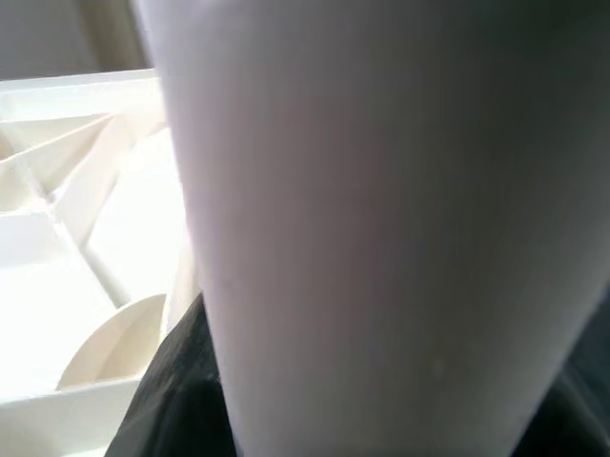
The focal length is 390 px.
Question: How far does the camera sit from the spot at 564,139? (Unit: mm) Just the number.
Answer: 43

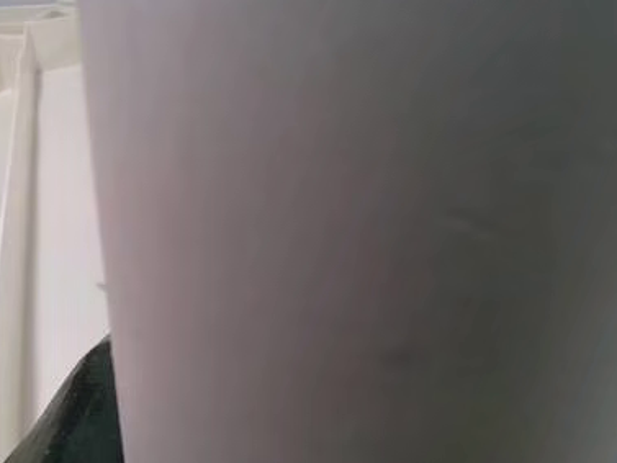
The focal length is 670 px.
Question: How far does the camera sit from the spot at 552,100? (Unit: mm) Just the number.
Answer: 45

